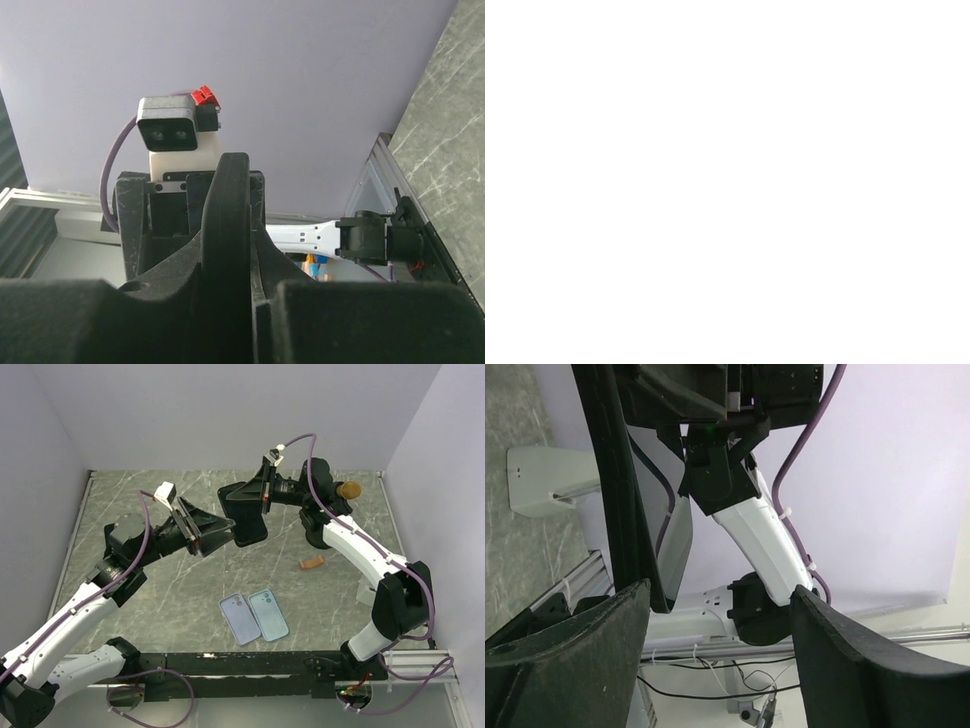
Query: how far away is the spot at (516, 594) from the camera in this shot
Give it in m. Roughly is fine.
Result: Approx. 0.54 m
Query: Let me know the depth of the spot at (625, 578). Give it in m. Roughly is fine.
Result: Approx. 0.15 m
Query: From the camera, how far is the spot at (619, 612)? Give it in m. Roughly is fine.
Result: Approx. 0.11 m
Query: What distance is the silvery frame rail at (584, 577) from the camera at? Give it in m. Roughly is fine.
Result: Approx. 0.74 m
Query: Let me know how far beyond the spot at (795, 385) the spot at (690, 659) sits along the viewing direction. Give it in m. Roughly is fine.
Result: Approx. 0.61 m
Query: please estimate depth for the spot at (956, 390)
Give it in m. Roughly is fine.
Result: Approx. 0.70 m
